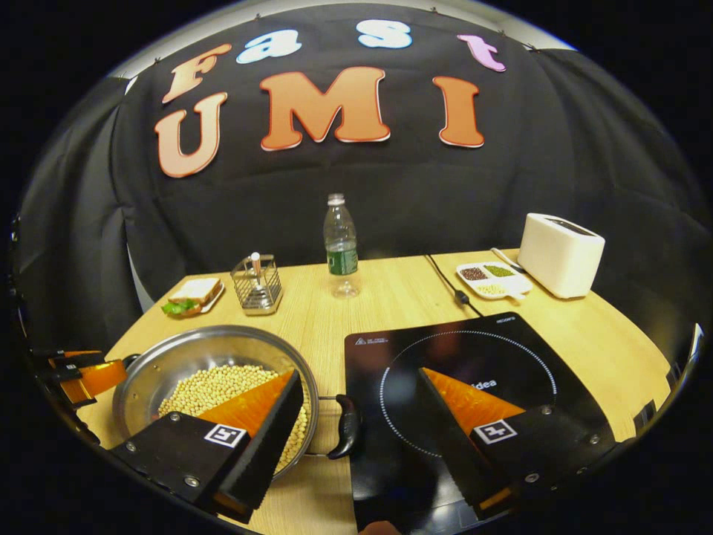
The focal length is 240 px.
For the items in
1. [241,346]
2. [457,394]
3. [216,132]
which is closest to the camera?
[457,394]

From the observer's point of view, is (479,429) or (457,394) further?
(457,394)

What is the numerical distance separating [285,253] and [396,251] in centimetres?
36.1

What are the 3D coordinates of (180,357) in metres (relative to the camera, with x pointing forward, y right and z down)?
(0.255, -0.258, 0.148)

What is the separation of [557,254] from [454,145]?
481 millimetres

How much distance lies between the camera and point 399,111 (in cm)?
55.1

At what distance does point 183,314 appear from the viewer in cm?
42.7

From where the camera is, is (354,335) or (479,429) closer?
(479,429)

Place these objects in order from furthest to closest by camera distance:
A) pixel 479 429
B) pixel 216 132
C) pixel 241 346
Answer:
pixel 216 132
pixel 241 346
pixel 479 429

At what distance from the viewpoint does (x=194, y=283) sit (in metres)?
0.515

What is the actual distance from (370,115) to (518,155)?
546mm

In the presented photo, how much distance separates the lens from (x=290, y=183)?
0.640 m

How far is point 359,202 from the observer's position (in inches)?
27.03

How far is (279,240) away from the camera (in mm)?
726

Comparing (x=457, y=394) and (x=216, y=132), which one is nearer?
(x=457, y=394)

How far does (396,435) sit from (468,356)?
143 mm

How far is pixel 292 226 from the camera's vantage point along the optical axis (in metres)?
0.707

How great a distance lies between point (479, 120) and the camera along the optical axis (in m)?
0.566

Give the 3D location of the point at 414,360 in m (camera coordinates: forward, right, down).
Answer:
(0.263, 0.071, 0.126)

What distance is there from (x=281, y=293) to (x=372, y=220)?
0.373m

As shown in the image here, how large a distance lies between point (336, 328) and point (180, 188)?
738 mm

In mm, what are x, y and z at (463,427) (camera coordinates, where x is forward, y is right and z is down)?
(73, 47, 79)

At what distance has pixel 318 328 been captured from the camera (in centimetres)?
41.4
